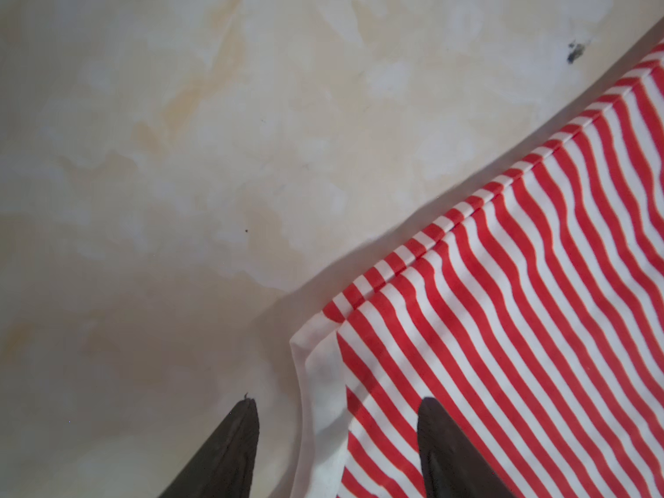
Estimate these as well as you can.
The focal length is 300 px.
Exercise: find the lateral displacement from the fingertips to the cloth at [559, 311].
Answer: 3.8 inches right
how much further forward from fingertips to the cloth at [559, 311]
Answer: approximately 1.5 inches
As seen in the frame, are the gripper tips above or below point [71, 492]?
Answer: above
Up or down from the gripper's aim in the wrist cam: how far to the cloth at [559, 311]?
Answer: 0.4 inches up
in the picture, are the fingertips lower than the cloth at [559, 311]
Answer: yes
